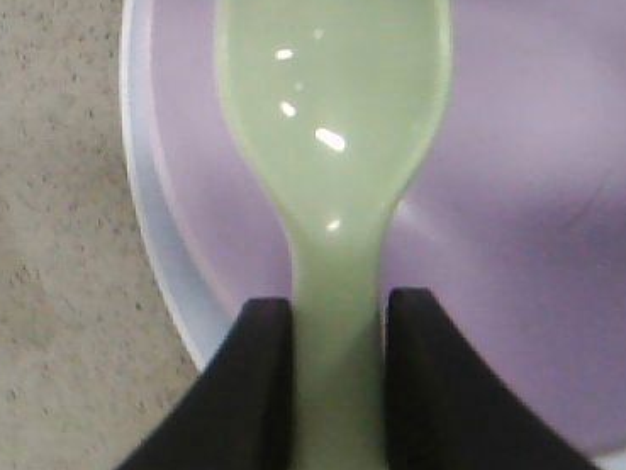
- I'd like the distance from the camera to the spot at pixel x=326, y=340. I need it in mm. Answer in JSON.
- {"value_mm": 114}
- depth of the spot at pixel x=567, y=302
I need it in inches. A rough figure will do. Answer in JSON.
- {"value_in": 7}
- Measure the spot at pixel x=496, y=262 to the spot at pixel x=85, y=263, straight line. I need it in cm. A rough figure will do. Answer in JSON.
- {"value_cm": 15}
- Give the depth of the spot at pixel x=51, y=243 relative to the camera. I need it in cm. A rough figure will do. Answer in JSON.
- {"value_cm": 30}
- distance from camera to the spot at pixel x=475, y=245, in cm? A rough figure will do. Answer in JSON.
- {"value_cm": 19}
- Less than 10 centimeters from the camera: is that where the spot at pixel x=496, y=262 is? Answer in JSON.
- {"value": false}
